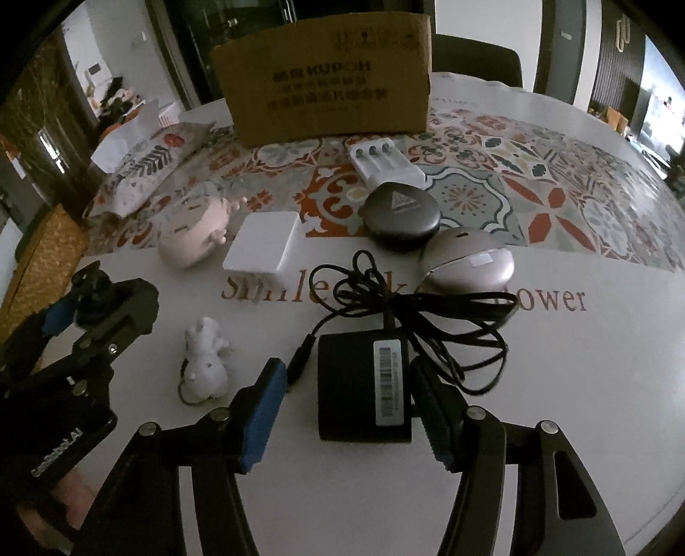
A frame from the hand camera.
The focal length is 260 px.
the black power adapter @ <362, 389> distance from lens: 10.2cm
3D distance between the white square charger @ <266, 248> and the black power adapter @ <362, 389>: 10.8cm
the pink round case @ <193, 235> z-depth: 16.5cm
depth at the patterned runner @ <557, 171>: 21.4cm
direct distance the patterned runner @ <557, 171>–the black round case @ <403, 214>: 24.4cm
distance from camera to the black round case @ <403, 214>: 15.9cm
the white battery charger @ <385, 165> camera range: 21.5cm
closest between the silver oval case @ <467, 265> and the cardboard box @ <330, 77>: the silver oval case
